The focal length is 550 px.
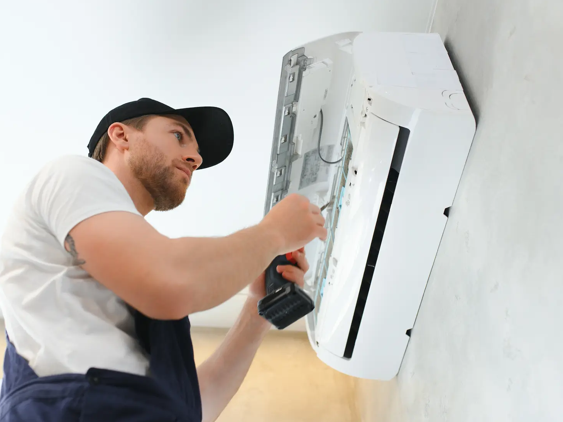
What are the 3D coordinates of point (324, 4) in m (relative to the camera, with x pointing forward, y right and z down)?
(1.54, 0.12, -0.57)

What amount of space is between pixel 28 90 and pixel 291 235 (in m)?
1.18

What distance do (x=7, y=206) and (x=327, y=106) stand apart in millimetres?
1264

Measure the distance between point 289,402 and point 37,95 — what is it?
1.40 meters

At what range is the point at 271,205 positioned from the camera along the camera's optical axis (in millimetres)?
1542

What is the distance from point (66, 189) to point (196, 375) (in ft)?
1.38

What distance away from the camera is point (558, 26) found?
2.60ft

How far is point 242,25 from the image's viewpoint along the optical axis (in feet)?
5.18

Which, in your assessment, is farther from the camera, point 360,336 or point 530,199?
point 360,336

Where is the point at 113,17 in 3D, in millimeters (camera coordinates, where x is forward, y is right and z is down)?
(1566, -483, -556)

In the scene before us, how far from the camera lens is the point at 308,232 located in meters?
1.00

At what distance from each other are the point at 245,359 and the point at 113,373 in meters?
0.42

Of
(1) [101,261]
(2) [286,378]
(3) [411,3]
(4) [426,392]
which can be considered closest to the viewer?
(1) [101,261]

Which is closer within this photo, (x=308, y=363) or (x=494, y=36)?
(x=494, y=36)

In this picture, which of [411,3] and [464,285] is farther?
[411,3]

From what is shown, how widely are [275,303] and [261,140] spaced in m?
0.83

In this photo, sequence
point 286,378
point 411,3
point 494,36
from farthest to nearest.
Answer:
point 286,378
point 411,3
point 494,36

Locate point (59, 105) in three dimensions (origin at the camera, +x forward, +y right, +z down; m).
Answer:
(1.73, -0.71, -0.34)

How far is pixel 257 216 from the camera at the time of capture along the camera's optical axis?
2.02 m

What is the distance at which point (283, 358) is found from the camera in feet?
7.37

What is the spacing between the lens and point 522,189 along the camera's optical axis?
2.85 feet

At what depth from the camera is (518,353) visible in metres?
0.84

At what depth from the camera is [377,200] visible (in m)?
1.20
